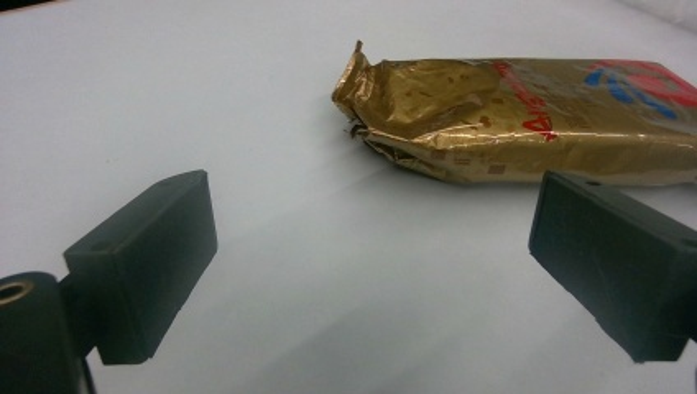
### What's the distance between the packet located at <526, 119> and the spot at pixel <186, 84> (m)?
0.202 meters

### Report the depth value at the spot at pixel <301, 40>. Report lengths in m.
0.264 meters

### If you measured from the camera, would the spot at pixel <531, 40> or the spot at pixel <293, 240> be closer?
the spot at pixel <293, 240>

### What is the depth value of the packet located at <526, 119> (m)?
0.139 meters

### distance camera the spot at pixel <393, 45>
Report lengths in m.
0.255 meters

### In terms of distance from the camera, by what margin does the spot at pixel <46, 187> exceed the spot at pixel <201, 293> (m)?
0.038 meters

